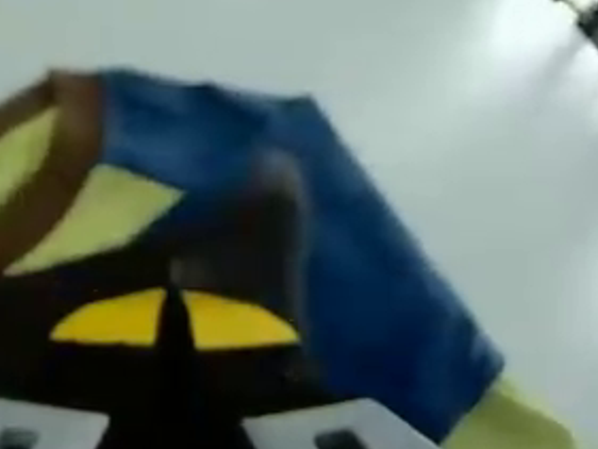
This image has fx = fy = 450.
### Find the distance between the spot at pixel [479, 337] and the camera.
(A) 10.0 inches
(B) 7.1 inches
B

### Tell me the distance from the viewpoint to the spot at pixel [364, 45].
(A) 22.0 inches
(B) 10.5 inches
B

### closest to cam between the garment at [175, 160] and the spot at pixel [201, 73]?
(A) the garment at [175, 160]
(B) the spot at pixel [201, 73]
A

